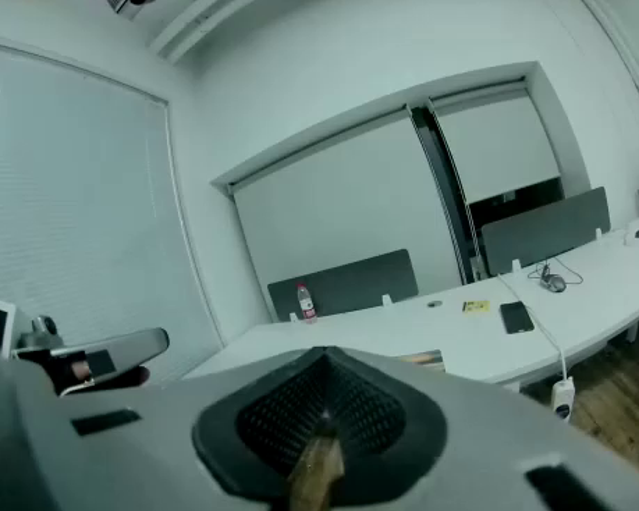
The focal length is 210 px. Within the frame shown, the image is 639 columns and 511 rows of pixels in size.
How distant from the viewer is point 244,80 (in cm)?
115.2

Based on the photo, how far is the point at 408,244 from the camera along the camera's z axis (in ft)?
3.662

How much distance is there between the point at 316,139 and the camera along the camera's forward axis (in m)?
1.193

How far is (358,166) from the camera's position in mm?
1141

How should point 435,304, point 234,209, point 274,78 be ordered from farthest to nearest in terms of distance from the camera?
point 234,209 → point 274,78 → point 435,304

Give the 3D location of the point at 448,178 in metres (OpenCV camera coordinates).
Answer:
(0.756, -0.442, 1.056)

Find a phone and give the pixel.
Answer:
(514, 318)

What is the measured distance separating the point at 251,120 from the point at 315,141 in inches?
17.47

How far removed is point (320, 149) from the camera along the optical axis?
119.9 cm

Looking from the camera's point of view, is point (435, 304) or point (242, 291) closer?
point (435, 304)

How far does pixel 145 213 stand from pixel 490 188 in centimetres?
192.6

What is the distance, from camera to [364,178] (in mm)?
1142

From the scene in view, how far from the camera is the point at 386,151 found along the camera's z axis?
107.6 centimetres

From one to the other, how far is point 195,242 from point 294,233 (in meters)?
0.612

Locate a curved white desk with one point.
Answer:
(574,300)

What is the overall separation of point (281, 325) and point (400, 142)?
127.4cm

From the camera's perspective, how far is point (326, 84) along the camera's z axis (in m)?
0.985

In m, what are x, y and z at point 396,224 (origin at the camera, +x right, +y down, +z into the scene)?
(0.430, -0.170, 1.123)

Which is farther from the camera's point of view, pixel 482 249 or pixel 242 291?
pixel 242 291
